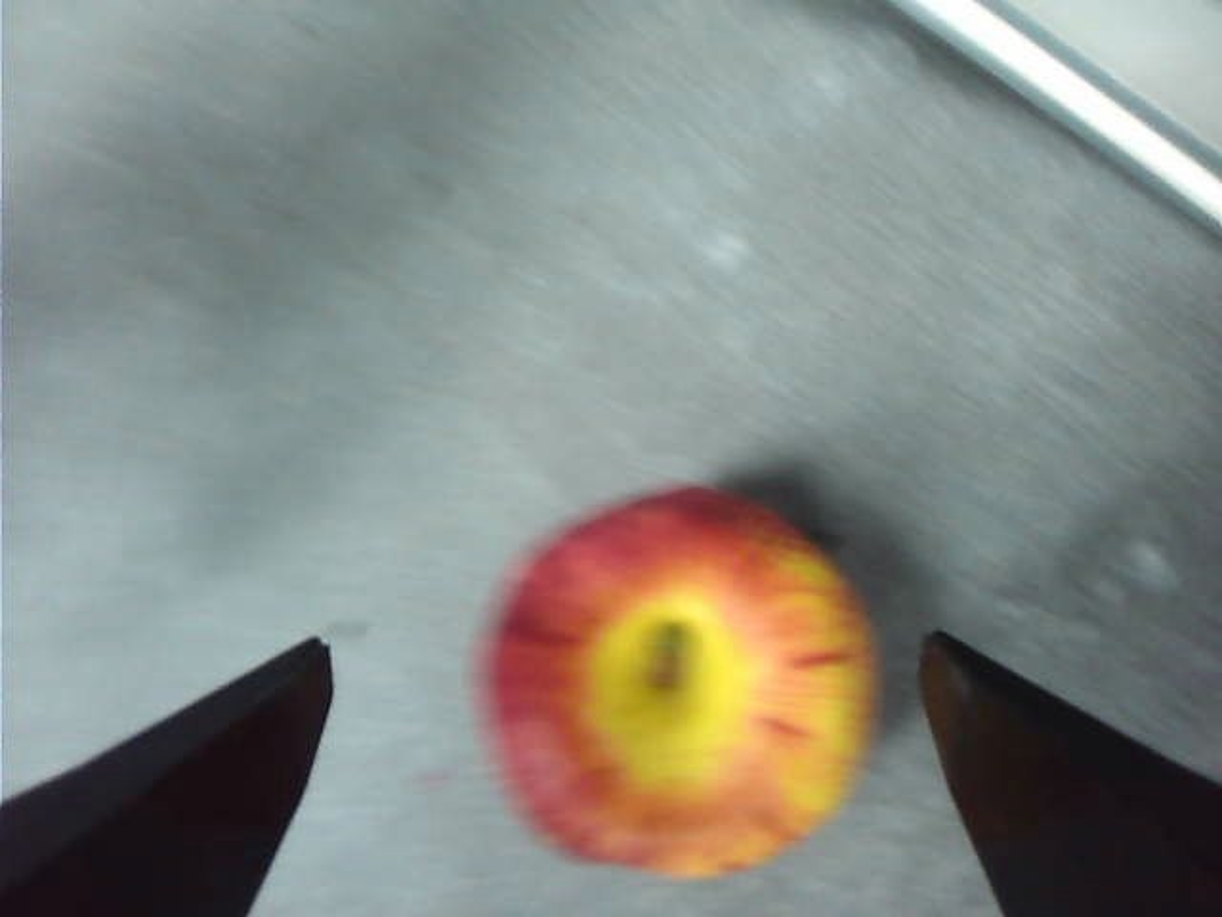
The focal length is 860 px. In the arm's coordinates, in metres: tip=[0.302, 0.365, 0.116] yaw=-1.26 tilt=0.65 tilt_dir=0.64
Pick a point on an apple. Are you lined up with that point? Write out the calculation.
Apple: pixel (676, 679)
Where the gripper would land, going straight down: (661, 663)
Offset right in the picture ≈ 0.003 m
Offset up in the picture ≈ -0.002 m
Picture right, in the arm's axes = (cos(yaw), sin(yaw)) = (cos(-1.26), sin(-1.26)) = (0.306, -0.952)
Picture up, in the arm's axes = (-sin(yaw), cos(yaw)) = (0.952, 0.306)
Move = offset right × picture right + offset up × picture up = 0.003 × (0.306, -0.952) + (-0.002) × (0.952, 0.306) = (-0.001, -0.003) m
Goal = tip + move = (0.302, 0.365) + (-0.001, -0.003) = (0.301, 0.362) m
Length of the move = √((-0.001)² + (-0.003)²) = 0.003 m
Lined up (within 0.02 m)? 0.003 < 0.02, so yes
